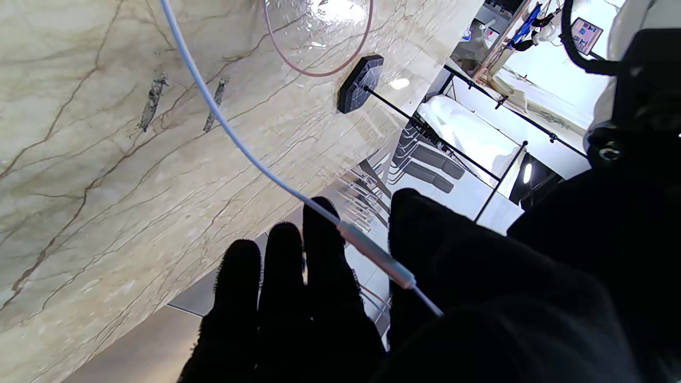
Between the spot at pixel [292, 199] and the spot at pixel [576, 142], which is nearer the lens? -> The spot at pixel [292, 199].
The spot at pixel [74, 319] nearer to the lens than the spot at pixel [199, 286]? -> Yes.
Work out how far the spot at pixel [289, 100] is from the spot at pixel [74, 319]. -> About 30.9 centimetres.
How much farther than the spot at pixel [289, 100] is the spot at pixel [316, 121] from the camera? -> About 9.0 centimetres.
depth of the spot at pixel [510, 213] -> About 118.6 centimetres.
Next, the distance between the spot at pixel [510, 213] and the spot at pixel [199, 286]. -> About 117.0 centimetres.
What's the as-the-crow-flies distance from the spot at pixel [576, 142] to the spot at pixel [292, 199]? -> About 207.3 centimetres.
